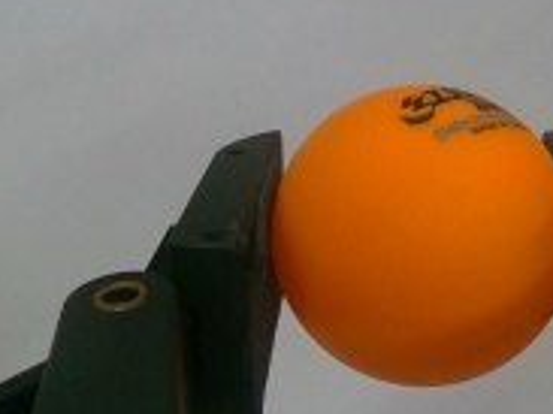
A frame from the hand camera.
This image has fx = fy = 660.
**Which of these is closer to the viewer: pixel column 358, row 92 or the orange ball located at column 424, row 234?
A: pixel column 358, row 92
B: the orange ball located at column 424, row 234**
B

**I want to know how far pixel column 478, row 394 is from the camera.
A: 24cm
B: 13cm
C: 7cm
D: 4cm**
A

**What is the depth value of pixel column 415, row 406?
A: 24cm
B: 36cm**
A

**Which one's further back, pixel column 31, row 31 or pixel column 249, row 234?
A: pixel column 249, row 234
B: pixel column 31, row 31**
B

